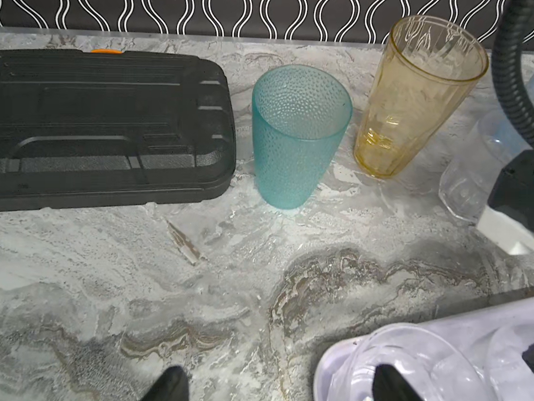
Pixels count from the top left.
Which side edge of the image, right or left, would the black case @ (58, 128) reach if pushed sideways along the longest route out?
Right.
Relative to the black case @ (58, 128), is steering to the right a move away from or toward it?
Away from.
